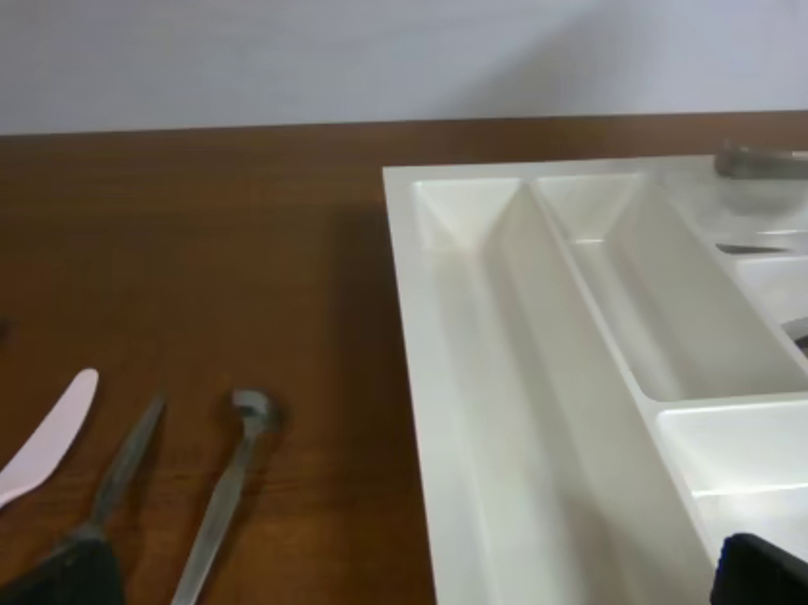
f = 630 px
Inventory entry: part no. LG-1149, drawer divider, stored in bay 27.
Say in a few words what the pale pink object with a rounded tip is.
A plastic knife
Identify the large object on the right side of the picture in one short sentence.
It is a cutlery tray with several compartments.
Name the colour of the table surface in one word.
Brown
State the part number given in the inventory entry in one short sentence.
The part number is LG-1149.
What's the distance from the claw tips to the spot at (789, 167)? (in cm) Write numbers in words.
Forty-one centimetres
